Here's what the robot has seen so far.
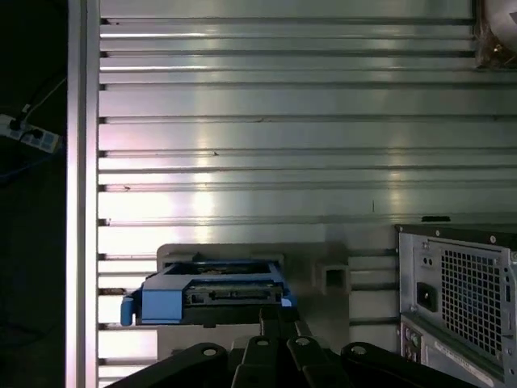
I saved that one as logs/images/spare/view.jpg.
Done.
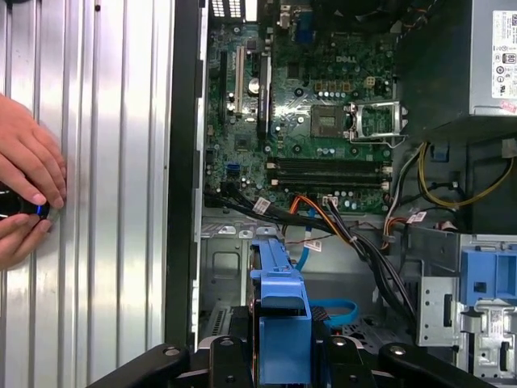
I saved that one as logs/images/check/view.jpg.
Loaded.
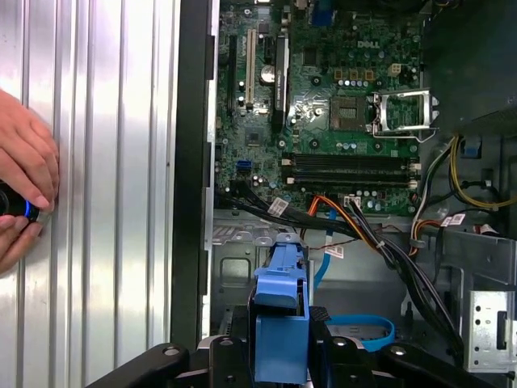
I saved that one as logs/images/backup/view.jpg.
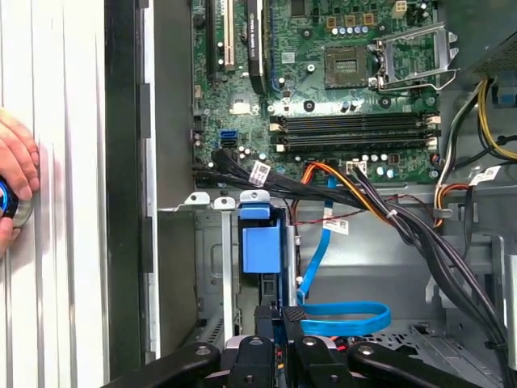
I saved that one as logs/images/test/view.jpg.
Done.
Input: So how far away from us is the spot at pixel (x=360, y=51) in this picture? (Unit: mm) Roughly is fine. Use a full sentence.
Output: Looking through the camera, the spot at pixel (x=360, y=51) is about 320 mm away.
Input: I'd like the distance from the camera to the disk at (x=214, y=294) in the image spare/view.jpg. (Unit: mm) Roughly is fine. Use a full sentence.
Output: From where the picture was taken, the disk at (x=214, y=294) in the image spare/view.jpg is about 217 mm away.
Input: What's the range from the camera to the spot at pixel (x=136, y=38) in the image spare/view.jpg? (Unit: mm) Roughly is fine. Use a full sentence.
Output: The scene depth at the spot at pixel (x=136, y=38) in the image spare/view.jpg is 381 mm.
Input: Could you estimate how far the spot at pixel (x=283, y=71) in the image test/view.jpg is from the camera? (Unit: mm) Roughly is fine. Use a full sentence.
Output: Along the camera's viewing axis, the spot at pixel (x=283, y=71) in the image test/view.jpg is 329 mm out.
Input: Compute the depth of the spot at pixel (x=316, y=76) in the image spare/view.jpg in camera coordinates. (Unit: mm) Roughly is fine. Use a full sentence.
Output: From where the picture was taken, the spot at pixel (x=316, y=76) in the image spare/view.jpg is about 383 mm away.
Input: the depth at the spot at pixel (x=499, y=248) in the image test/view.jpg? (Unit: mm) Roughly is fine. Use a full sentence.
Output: Along the camera's viewing axis, the spot at pixel (x=499, y=248) in the image test/view.jpg is 231 mm out.
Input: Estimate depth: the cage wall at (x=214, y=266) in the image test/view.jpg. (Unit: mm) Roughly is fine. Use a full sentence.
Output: Relative to the camera, the cage wall at (x=214, y=266) in the image test/view.jpg sits at a depth of 344 mm.
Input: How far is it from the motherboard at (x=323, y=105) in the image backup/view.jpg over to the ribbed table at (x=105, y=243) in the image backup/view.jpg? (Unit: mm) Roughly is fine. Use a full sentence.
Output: The straight-line distance between the motherboard at (x=323, y=105) in the image backup/view.jpg and the ribbed table at (x=105, y=243) in the image backup/view.jpg is 314 mm.
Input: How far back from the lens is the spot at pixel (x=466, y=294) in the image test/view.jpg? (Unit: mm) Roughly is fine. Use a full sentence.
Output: The distance between the camera and the spot at pixel (x=466, y=294) in the image test/view.jpg comes out to 206 mm.
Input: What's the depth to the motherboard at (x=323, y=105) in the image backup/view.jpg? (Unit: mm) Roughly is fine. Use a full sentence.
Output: Seen from the camera, the motherboard at (x=323, y=105) in the image backup/view.jpg lies at a depth of 380 mm.
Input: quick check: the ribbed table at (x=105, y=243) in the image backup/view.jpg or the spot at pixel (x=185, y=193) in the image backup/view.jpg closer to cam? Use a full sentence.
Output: Comparing how far the ribbed table at (x=105, y=243) in the image backup/view.jpg and the spot at pixel (x=185, y=193) in the image backup/view.jpg are from the camera, the nearer is the spot at pixel (x=185, y=193) in the image backup/view.jpg.
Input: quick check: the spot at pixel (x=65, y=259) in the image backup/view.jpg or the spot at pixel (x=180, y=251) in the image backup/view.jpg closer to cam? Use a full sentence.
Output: Comparing how far the spot at pixel (x=65, y=259) in the image backup/view.jpg and the spot at pixel (x=180, y=251) in the image backup/view.jpg are from the camera, the nearer is the spot at pixel (x=180, y=251) in the image backup/view.jpg.
